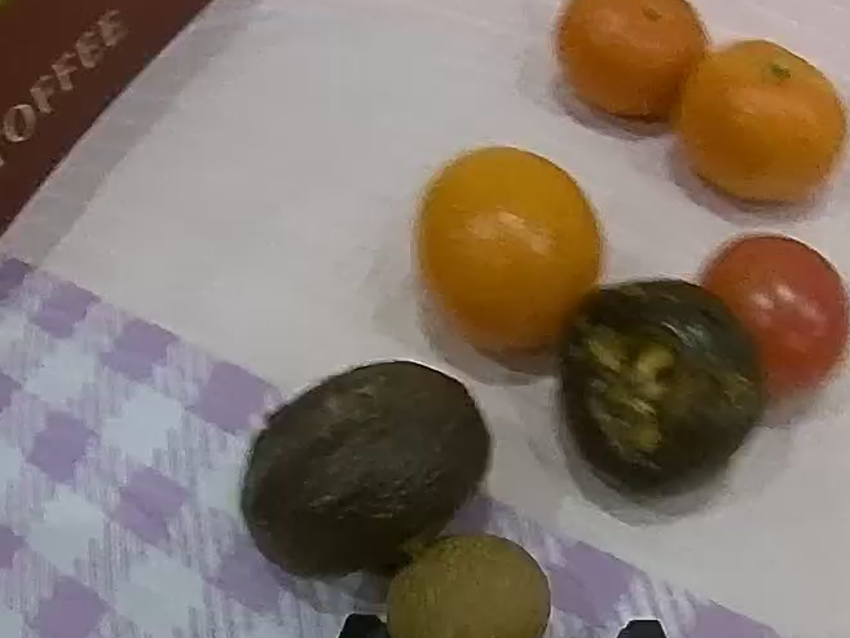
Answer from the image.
(1) Tell me the width of the dark oval fruit at x=362, y=465 in the real world. Answer in a sentence.
Solution: A gripper closing on the dark oval fruit at x=362, y=465 needs an opening of about 3.9 cm.
(2) What's the actual width across the dark wrinkled fruit at x=657, y=366? Answer in a sentence.
Solution: To fit around the dark wrinkled fruit at x=657, y=366, the fingers should spread 3.3 cm.
(3) Find the depth of the dark wrinkled fruit at x=657, y=366. Answer in a sentence.
Solution: Judging by eye, the dark wrinkled fruit at x=657, y=366 is 12.1 cm from the camera.
